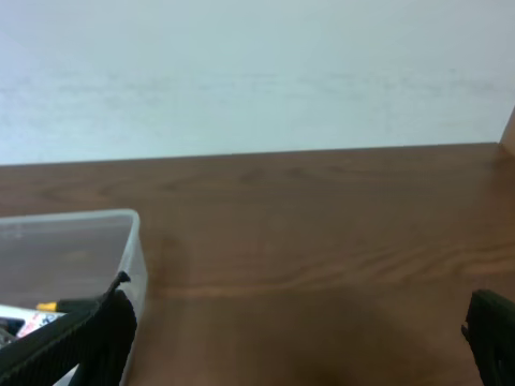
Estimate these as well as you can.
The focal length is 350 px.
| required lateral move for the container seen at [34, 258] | left |
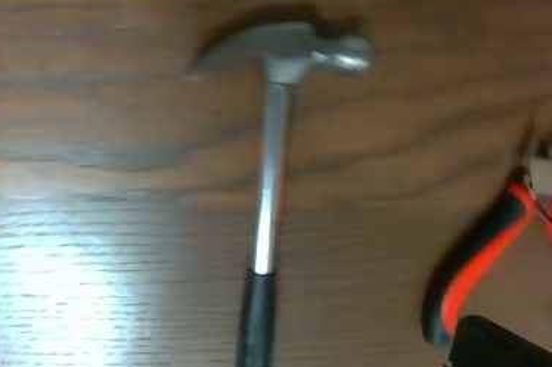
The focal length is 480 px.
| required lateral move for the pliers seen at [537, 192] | right |
